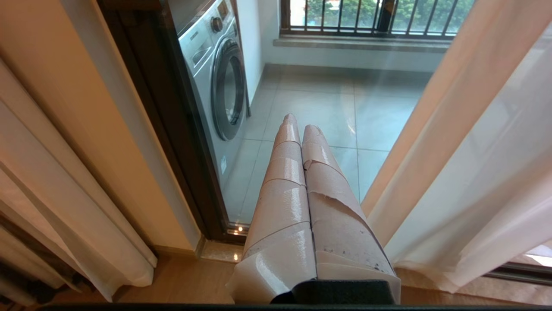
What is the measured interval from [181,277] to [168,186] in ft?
1.785

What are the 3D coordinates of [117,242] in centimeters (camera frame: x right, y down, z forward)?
(-51.5, 26.6, 90.2)

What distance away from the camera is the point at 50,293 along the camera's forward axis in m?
1.190

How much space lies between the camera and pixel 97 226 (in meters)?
0.802

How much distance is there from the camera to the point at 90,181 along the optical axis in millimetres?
727

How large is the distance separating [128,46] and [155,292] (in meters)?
1.008

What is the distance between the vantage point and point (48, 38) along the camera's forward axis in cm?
45.1

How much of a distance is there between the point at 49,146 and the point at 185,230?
1.792 feet

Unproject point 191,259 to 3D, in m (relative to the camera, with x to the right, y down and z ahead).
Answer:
(-0.375, 0.440, 1.243)

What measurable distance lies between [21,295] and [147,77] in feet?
3.859

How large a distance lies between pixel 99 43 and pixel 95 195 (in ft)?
1.445

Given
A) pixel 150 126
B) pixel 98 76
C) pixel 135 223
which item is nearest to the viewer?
pixel 98 76

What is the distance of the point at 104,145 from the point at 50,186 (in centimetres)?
14.8

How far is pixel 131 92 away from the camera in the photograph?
0.605 m

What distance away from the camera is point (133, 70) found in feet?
1.901

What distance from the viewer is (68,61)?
0.484 m

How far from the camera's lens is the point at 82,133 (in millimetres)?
638

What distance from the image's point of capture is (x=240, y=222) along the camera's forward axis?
122.6cm

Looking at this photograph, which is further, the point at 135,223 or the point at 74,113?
the point at 135,223

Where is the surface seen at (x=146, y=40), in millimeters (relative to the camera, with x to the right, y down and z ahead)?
(-246, -231, 528)

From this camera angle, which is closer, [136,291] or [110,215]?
[110,215]

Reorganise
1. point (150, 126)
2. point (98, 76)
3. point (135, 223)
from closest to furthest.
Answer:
point (98, 76) < point (150, 126) < point (135, 223)
